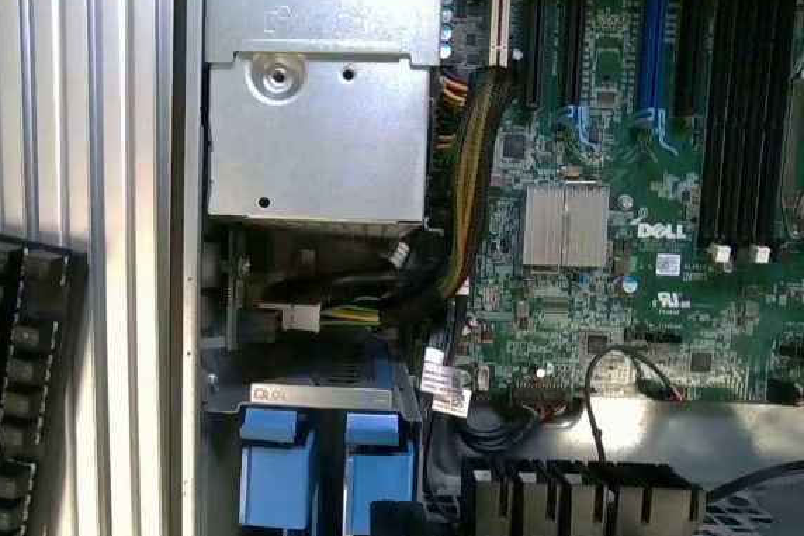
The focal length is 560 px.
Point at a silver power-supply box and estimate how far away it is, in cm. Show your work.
Pixel: (321, 48)
Endpoints: (210, 98), (429, 98)
Span in the image = 429 − 210 = 219 px
True span ≈ 6.2 cm
Depth = focal length × true span / span in the image = 560 × 6.2 / 219 = 15.9 cm
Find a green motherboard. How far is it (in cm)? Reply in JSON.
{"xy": [717, 320], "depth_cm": 29.8}
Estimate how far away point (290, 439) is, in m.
0.17
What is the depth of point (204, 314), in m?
0.16
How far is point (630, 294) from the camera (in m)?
0.30
